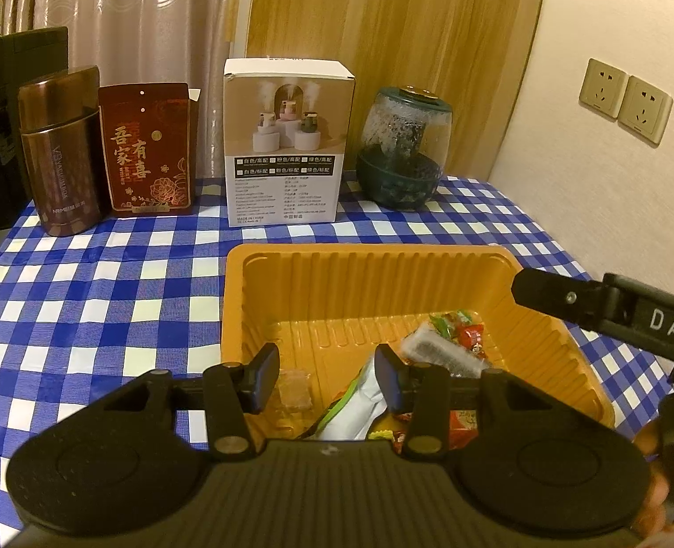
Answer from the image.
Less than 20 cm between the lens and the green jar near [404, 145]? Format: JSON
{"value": false}
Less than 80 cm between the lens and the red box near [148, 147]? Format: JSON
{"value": true}
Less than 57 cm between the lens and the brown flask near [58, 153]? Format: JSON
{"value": true}
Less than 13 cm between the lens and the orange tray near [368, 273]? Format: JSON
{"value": false}
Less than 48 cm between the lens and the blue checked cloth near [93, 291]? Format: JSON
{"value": true}
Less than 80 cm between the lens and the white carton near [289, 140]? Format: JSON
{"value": true}
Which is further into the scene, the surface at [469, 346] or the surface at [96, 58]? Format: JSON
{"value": "surface at [96, 58]"}
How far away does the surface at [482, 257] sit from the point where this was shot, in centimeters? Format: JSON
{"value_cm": 30.5}
